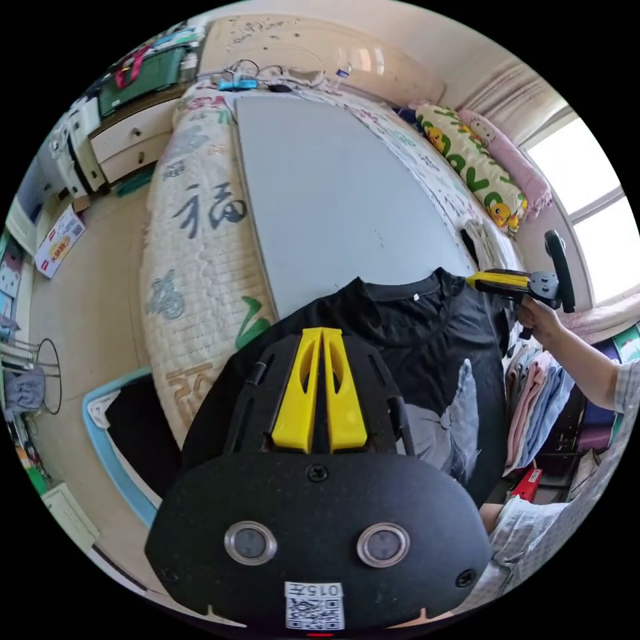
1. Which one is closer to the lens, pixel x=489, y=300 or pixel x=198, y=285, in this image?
pixel x=198, y=285
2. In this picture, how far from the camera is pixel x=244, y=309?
roughly 190 mm
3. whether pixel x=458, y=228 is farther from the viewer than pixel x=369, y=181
yes
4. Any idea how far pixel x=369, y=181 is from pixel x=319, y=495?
roughly 429 mm
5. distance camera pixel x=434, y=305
roughly 260 mm
